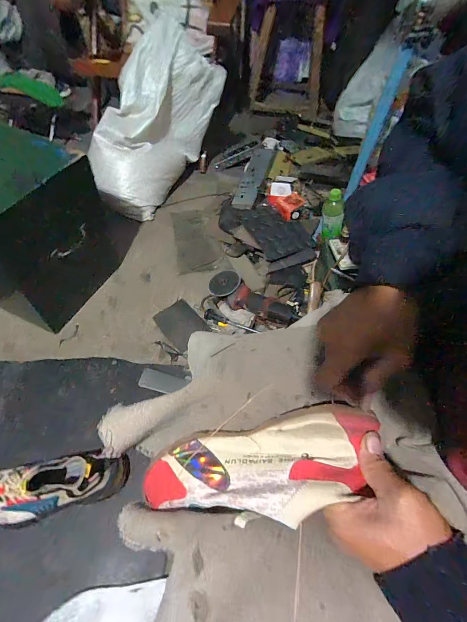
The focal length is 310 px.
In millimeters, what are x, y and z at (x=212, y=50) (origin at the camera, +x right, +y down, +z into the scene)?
(-80, -995, 1184)

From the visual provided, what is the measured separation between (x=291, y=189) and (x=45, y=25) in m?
1.070

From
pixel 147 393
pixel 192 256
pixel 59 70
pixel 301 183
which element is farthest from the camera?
pixel 59 70

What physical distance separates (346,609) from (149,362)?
66.4 cm

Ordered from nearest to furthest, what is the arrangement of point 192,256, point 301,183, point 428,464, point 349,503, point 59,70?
point 349,503 < point 428,464 < point 192,256 < point 301,183 < point 59,70

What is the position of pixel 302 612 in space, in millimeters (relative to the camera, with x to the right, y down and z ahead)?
(49, 217, 223)

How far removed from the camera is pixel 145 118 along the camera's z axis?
3.482 feet

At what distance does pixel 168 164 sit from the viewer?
45.54 inches

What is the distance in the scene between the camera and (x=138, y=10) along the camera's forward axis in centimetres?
114.7

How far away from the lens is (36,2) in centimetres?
110.4

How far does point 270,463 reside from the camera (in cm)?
28.6

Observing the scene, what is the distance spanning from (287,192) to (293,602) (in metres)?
1.096

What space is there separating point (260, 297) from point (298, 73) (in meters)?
1.251

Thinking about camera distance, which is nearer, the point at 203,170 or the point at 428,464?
the point at 428,464

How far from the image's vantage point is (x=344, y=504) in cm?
24.1

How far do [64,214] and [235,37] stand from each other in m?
0.993

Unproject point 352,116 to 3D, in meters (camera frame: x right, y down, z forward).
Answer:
(0.456, -0.743, 1.187)

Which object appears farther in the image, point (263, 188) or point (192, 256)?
point (263, 188)

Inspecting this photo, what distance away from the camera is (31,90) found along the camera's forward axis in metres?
1.193

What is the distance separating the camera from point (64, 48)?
117.2 cm

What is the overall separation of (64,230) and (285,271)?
2.378 feet

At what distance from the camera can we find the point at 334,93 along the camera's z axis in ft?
4.595

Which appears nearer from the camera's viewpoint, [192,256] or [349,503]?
[349,503]
